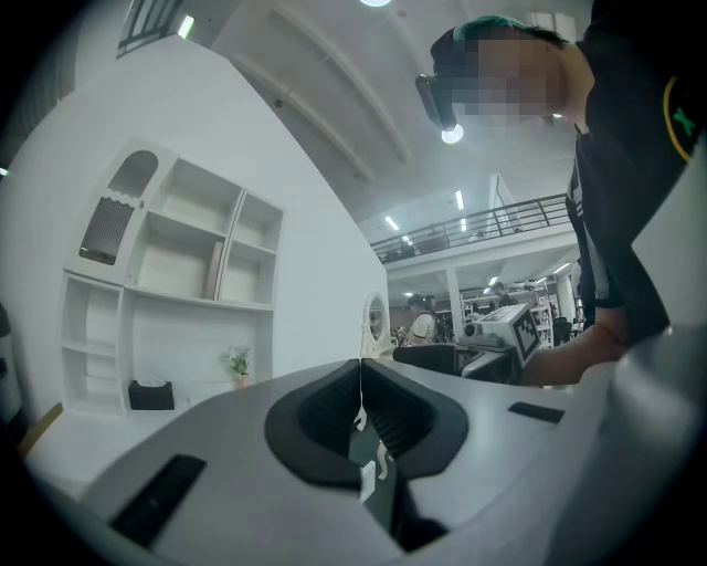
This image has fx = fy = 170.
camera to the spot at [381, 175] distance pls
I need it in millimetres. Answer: Around 4554 millimetres
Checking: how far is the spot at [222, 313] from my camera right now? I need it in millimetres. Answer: Around 826 millimetres
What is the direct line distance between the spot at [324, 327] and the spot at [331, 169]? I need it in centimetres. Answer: Around 475.5 centimetres
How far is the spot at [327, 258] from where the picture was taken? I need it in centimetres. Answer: Around 175.7 centimetres
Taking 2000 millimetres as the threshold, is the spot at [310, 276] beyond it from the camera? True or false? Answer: False
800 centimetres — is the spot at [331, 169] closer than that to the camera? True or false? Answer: True
